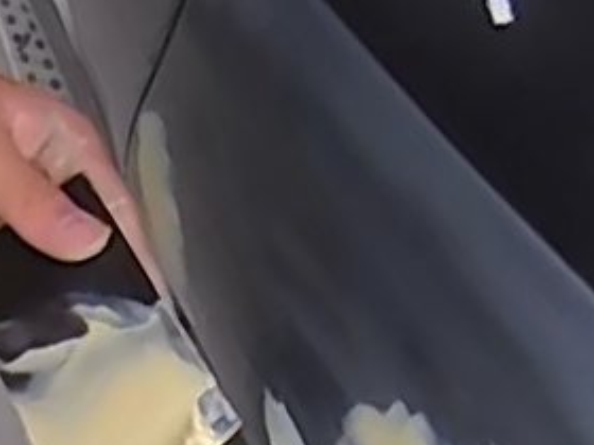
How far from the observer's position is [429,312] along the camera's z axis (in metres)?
0.438

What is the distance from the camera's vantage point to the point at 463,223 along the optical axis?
1.352 ft

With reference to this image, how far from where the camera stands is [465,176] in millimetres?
407

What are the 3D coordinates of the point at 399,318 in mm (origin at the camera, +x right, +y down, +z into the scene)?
(39, 37, 455)

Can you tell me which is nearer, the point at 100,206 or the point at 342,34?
the point at 100,206

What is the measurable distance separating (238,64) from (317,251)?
110mm

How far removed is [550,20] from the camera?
22.54 inches

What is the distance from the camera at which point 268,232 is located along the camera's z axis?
0.549 metres

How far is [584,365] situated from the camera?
0.367 meters

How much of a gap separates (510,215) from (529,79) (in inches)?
8.66

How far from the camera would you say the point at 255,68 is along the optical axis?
54.7 cm

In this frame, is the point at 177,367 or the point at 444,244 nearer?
the point at 177,367

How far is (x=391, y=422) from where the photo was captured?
1.530ft

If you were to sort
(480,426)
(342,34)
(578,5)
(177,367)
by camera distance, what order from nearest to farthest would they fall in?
(177,367)
(480,426)
(342,34)
(578,5)

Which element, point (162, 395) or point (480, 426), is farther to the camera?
point (480, 426)

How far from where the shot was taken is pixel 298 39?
0.501 m

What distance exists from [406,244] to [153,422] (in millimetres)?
125

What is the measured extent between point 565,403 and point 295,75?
19.6cm

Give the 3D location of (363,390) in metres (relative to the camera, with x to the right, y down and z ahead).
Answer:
(0.027, 0.069, 0.483)

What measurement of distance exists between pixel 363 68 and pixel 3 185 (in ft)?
0.484

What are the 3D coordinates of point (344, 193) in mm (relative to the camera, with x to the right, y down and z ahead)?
(19, -11, 480)

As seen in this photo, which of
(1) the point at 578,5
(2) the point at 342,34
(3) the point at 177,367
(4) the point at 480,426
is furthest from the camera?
(1) the point at 578,5

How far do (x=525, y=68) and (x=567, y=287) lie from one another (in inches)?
9.67
